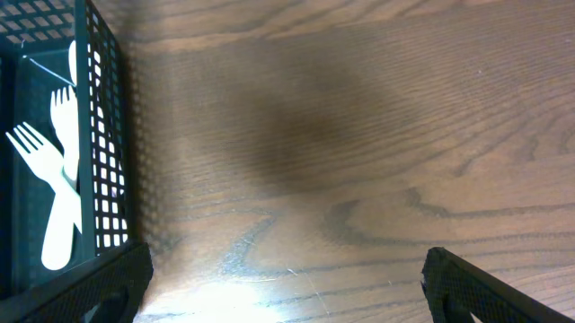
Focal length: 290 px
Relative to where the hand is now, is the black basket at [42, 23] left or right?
left

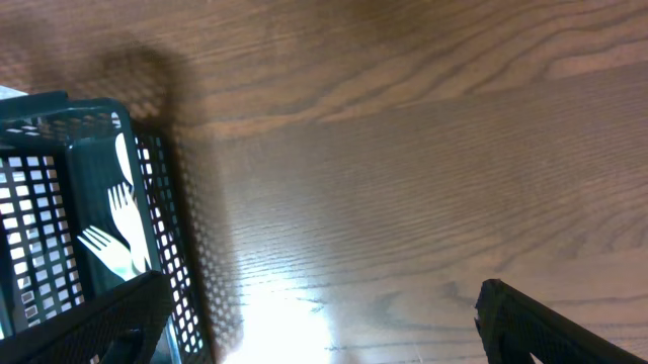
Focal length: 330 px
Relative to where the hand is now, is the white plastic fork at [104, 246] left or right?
left

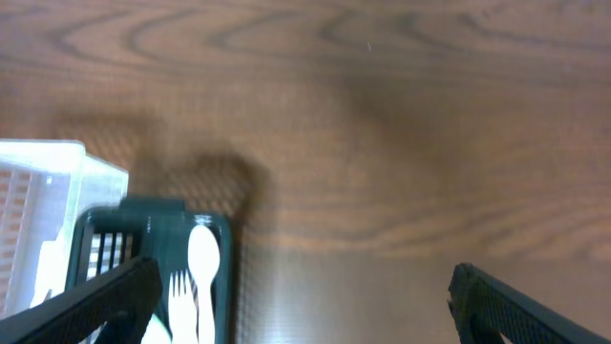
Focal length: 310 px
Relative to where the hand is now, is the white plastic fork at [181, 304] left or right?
left

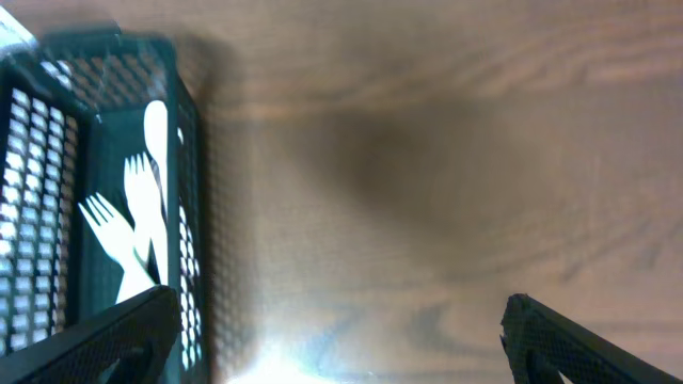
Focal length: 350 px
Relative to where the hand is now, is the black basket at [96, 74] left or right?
left

